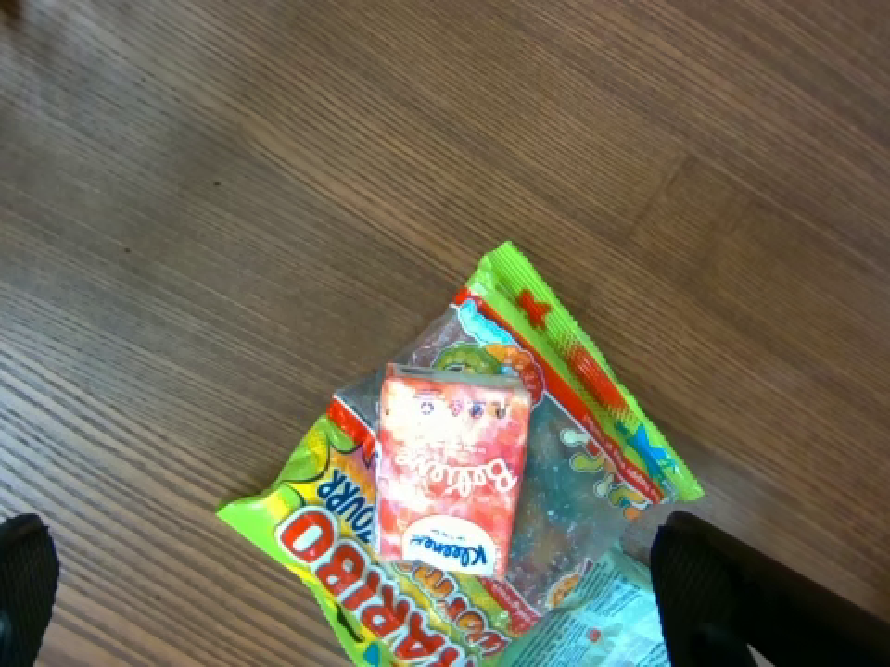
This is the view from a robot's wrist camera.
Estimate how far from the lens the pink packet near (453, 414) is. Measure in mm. 207 millimetres
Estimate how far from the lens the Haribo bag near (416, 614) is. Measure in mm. 249 millimetres
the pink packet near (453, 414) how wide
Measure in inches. 2.0 inches
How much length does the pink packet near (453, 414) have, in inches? 2.9 inches
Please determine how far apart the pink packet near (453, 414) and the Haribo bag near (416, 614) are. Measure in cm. 9.8 centimetres
